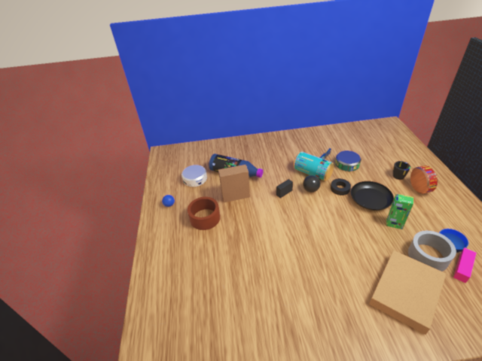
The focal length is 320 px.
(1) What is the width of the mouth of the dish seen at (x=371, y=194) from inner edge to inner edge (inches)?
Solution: 4.8
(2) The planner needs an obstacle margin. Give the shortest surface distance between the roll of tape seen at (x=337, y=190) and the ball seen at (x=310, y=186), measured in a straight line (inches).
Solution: 1.4
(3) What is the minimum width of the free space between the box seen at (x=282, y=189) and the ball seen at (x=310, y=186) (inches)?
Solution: 1.2
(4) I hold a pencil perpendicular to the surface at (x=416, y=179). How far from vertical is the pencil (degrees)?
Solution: 90
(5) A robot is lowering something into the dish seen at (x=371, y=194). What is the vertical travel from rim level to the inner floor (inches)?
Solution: 0.7
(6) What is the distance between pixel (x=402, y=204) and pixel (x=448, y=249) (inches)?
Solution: 5.9
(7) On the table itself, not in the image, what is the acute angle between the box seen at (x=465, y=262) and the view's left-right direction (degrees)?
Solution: 53
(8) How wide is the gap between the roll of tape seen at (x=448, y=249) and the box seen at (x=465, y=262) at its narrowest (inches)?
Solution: 0.7
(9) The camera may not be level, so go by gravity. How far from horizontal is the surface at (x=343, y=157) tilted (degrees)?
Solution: 2
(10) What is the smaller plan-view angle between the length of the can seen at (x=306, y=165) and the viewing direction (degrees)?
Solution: 50
